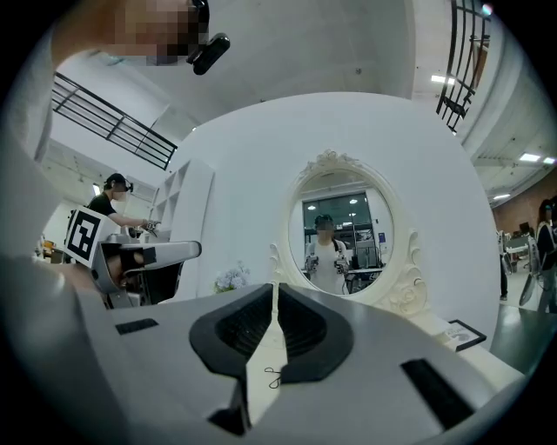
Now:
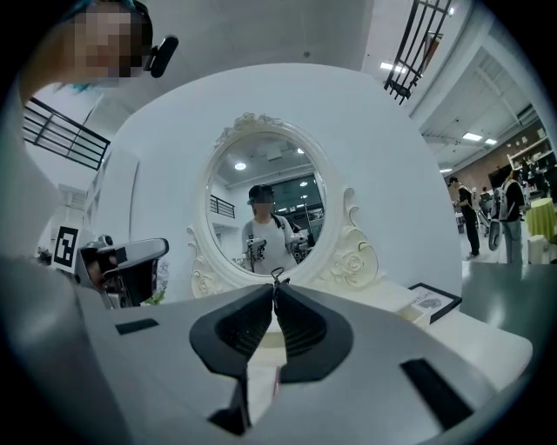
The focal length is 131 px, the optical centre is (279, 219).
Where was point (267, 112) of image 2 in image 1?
[347, 152]
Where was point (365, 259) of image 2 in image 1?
[418, 293]
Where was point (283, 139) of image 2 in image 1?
[358, 176]
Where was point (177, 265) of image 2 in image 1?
[252, 272]
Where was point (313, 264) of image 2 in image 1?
[377, 292]
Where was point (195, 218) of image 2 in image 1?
[279, 237]
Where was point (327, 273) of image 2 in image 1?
[386, 300]
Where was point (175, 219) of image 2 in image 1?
[256, 233]
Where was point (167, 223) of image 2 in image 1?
[247, 235]
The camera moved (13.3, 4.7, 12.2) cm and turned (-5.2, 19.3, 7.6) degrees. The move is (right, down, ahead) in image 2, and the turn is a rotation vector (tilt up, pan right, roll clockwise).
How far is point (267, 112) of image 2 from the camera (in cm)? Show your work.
Match in image 1: (347, 152)
Lens distortion: too large to triangulate
Depth by eye ≈ 50.4 cm
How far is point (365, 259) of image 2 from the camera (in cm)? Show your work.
Match in image 1: (418, 293)
Lens distortion: too large to triangulate
Depth by eye ≈ 34.7 cm
